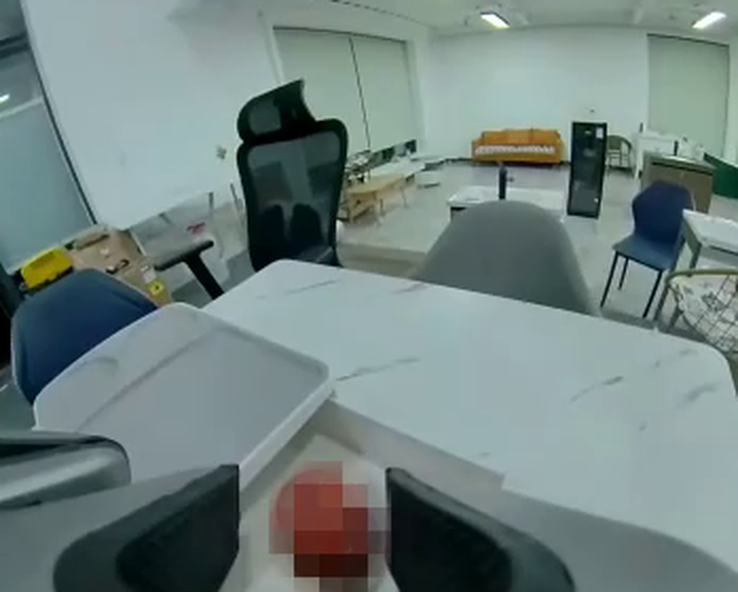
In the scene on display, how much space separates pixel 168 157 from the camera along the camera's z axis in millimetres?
2236

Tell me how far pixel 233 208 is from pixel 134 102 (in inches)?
48.26

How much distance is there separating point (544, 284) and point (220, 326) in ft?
1.868

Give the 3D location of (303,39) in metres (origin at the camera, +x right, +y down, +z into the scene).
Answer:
(-0.683, -3.111, 3.247)

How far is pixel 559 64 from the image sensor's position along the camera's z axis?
4.299 meters

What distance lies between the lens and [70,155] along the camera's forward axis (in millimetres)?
1668

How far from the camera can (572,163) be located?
3.135m

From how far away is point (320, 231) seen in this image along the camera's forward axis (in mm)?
1019

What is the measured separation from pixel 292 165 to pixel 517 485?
1.041 m

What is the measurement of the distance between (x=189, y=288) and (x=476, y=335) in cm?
267.8

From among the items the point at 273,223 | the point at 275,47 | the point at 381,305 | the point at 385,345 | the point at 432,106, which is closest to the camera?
the point at 385,345

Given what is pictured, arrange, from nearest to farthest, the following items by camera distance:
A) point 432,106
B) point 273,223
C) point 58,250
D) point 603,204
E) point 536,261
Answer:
point 536,261
point 273,223
point 58,250
point 603,204
point 432,106

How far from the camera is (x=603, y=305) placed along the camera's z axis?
6.297 ft

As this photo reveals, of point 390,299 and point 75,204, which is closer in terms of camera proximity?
point 390,299

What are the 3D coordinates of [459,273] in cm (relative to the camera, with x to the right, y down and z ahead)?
(18.8, -4.6, 66.0)

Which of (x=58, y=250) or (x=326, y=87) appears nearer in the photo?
(x=58, y=250)

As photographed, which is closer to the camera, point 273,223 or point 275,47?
point 273,223

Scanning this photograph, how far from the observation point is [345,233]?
3.505 metres

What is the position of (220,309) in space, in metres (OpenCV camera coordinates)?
(-0.228, 0.020, 0.460)

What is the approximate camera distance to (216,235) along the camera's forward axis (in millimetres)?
2470

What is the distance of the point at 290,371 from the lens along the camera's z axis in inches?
9.04

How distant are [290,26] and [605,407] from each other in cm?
436.0

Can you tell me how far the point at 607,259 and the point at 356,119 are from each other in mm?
3527
